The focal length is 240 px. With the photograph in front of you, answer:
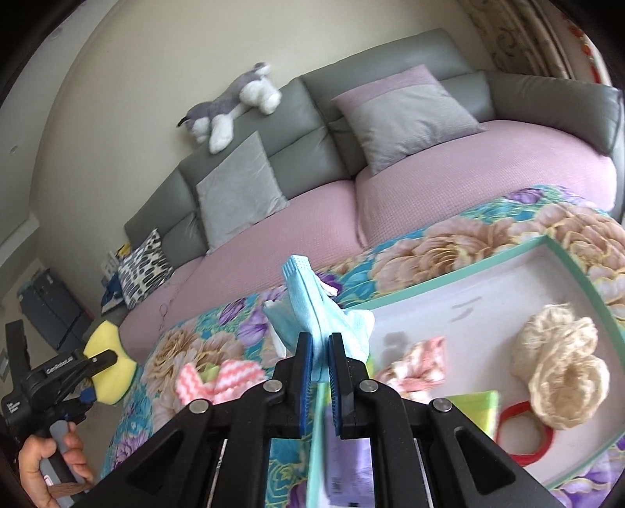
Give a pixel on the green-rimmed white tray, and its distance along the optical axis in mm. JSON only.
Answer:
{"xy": [463, 273], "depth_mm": 225}

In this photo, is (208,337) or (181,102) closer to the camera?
(208,337)

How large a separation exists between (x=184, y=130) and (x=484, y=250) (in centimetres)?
158.1

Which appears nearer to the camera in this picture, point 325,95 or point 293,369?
point 293,369

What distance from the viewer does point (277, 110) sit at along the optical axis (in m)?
0.847

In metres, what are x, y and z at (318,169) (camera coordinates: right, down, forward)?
(0.005, -0.417, 0.877)

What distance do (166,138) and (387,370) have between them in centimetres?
168.6

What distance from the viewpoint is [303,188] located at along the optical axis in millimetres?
904

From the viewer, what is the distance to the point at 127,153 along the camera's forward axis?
1175 millimetres

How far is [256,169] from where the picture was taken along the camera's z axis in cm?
85.0

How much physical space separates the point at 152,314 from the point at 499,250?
1165 mm

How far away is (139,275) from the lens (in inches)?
42.22

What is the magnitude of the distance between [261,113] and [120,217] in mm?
1535

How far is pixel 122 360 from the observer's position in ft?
0.639

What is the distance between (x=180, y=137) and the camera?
1.132 metres

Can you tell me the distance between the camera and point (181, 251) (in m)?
1.173

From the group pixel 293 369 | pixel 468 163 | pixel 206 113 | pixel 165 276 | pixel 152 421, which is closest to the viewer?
pixel 293 369

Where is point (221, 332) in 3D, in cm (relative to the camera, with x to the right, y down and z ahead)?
(-18.7, 11.1, 43.8)

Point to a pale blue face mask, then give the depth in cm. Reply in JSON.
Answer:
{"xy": [308, 308], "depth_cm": 12.0}
